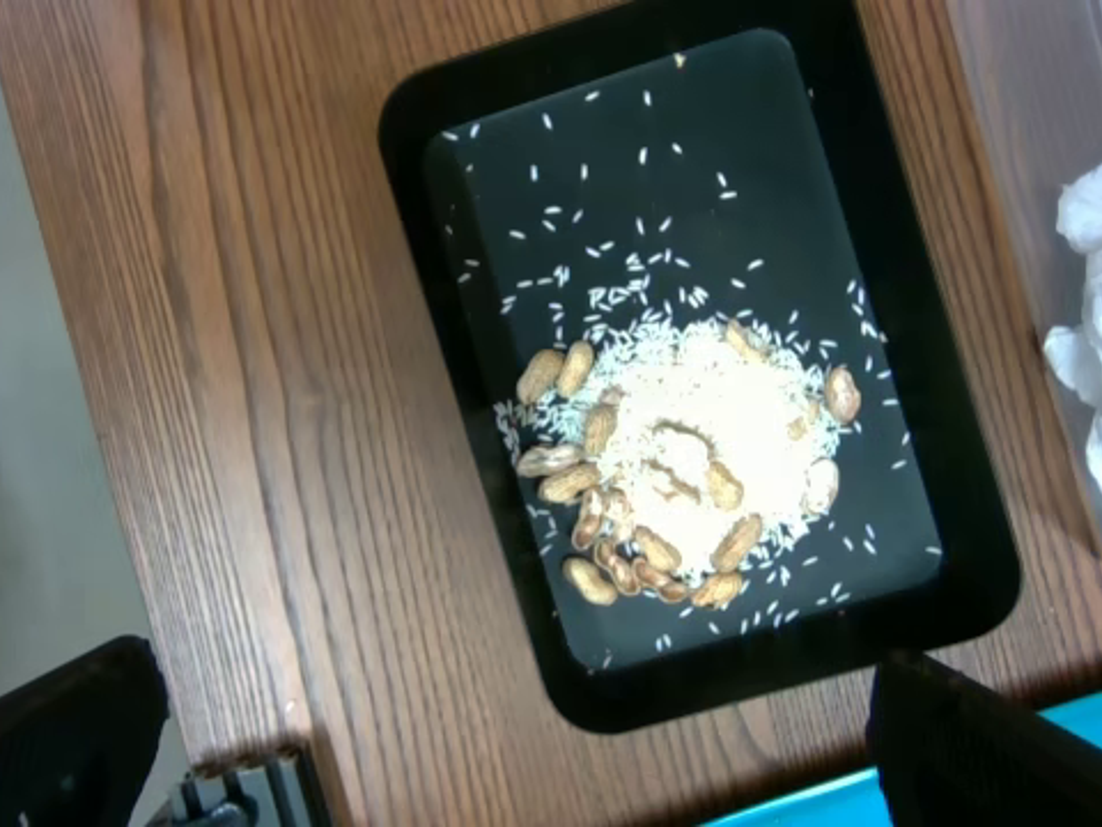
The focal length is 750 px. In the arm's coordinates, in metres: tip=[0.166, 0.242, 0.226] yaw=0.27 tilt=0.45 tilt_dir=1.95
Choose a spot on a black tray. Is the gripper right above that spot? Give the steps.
Black tray: at (625, 681)
Spot straight below the gripper: (542, 487)
Error right in the image ≈ 0.038 m
Error up in the image ≈ -0.085 m
Image right, in the arm's axes = (cos(yaw), sin(yaw)) = (cos(0.27), sin(0.27)) = (0.964, 0.267)
Image up, in the arm's axes = (-sin(yaw), cos(yaw)) = (-0.267, 0.964)
Move = error right × image right + error up × image up = 0.038 × (0.964, 0.267) + (-0.085) × (-0.267, 0.964) = (0.059, -0.072) m
Goal = tip + move = (0.166, 0.242) + (0.059, -0.072) = (0.225, 0.170) m
Length of the move = √(0.059² + (-0.072)²) = 0.093 m
Lined up (within 0.02 m)? 0.093 ≥ 0.02, so no
